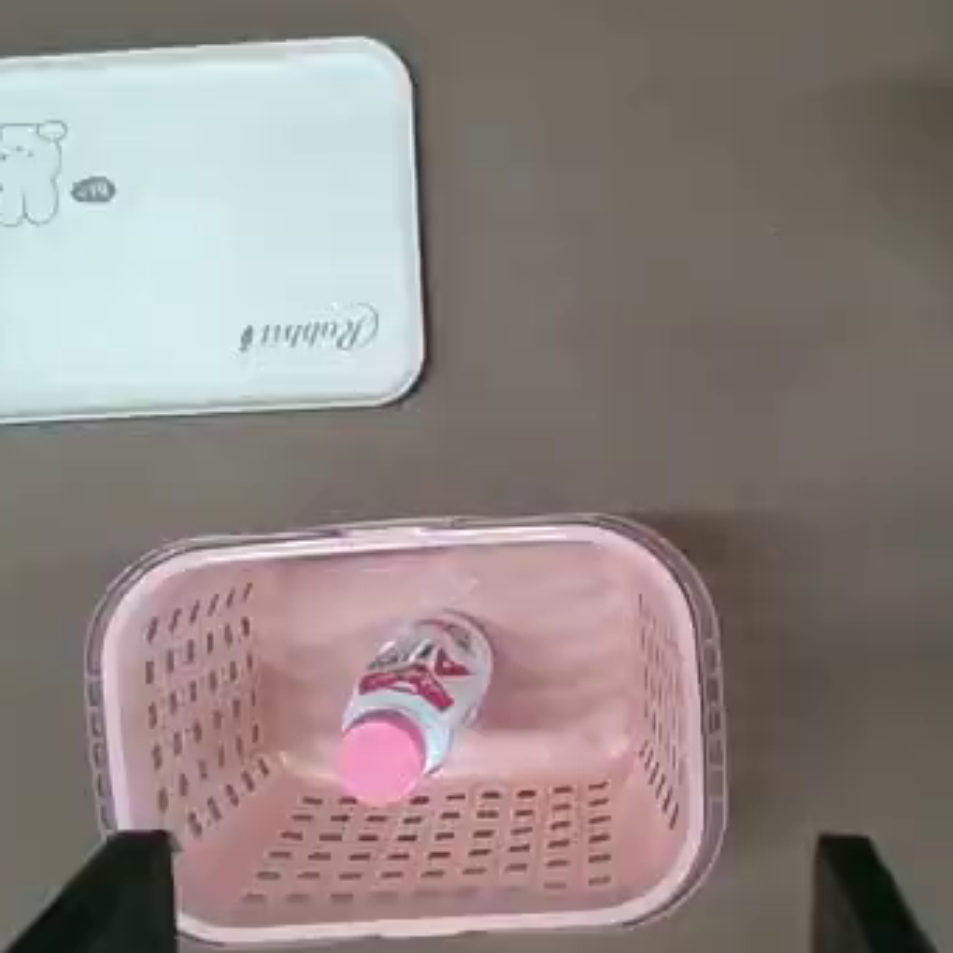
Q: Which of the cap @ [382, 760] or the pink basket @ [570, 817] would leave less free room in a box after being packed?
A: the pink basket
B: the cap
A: A
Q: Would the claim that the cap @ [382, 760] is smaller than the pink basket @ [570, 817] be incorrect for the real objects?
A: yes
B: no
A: B
